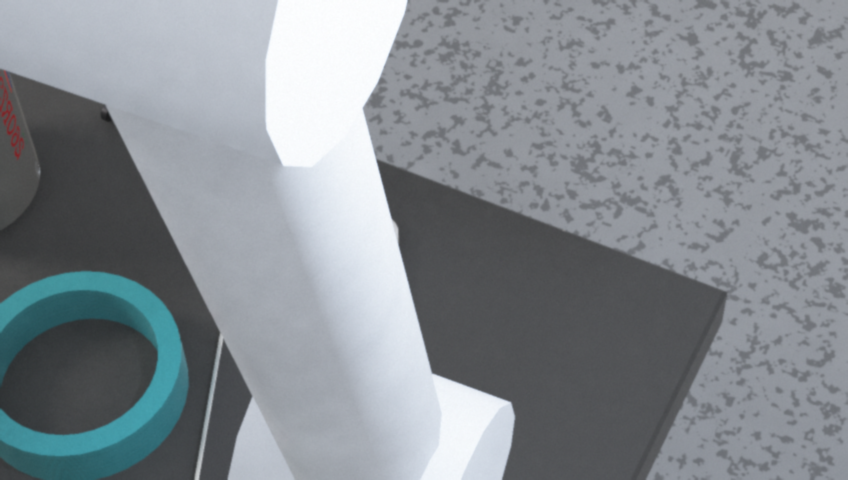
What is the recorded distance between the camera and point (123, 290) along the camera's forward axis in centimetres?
84.3

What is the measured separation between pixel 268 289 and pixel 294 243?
0.073 ft

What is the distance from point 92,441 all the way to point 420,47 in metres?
1.118

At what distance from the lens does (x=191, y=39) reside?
0.315 m

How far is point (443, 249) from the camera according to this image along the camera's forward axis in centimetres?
88.0

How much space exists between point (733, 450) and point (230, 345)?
1166 millimetres

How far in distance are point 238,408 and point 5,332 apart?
11.3cm

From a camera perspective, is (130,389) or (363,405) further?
(130,389)

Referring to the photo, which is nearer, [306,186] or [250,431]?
[306,186]

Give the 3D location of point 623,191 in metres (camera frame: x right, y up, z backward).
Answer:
(0.190, 0.046, -1.757)

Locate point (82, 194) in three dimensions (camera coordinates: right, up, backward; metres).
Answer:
(-0.168, 0.022, -0.907)

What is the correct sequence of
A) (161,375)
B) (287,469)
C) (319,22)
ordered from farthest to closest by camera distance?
(161,375) → (287,469) → (319,22)

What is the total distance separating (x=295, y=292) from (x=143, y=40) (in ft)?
0.397

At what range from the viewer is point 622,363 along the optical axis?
0.840m

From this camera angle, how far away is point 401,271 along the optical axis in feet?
1.576

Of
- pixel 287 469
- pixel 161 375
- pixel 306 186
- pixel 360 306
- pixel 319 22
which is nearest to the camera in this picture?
pixel 319 22

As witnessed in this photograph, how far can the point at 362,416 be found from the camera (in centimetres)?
50.5

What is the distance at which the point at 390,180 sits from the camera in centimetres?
90.6

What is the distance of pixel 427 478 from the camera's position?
1.867 ft

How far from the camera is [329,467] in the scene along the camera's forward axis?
0.538m

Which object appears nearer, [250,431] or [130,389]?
[250,431]

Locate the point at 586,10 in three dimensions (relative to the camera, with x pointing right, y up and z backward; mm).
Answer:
(166, 235, -1893)

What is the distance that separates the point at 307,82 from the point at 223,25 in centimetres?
2.5
